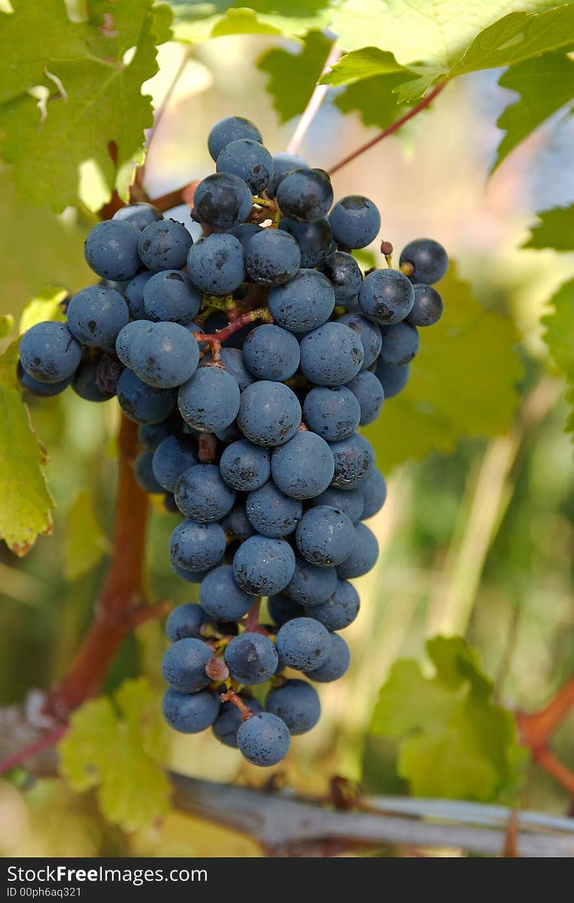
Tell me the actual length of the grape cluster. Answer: 123 mm
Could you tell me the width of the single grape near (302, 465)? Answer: 13 mm
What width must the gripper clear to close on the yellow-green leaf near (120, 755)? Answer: 27 mm
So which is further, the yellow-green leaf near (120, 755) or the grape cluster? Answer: The yellow-green leaf
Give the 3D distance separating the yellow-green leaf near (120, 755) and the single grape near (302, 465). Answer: 123 mm
